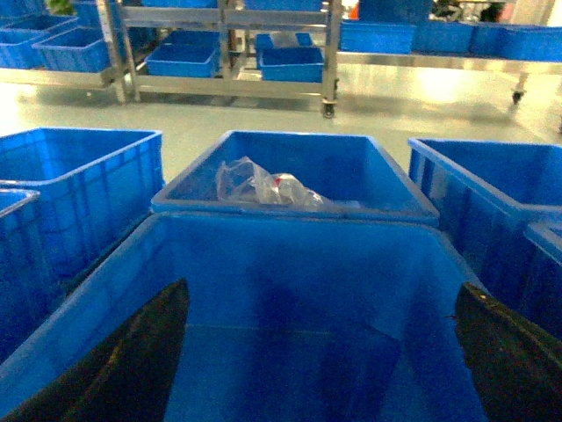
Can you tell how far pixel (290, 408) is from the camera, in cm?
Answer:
36.4 centimeters
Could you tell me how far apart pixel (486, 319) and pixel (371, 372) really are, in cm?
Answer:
34.3 centimeters
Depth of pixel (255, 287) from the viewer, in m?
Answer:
0.433 meters
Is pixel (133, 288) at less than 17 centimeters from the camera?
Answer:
no
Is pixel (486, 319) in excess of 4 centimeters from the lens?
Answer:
yes
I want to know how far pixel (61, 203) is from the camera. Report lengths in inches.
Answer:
19.9 inches
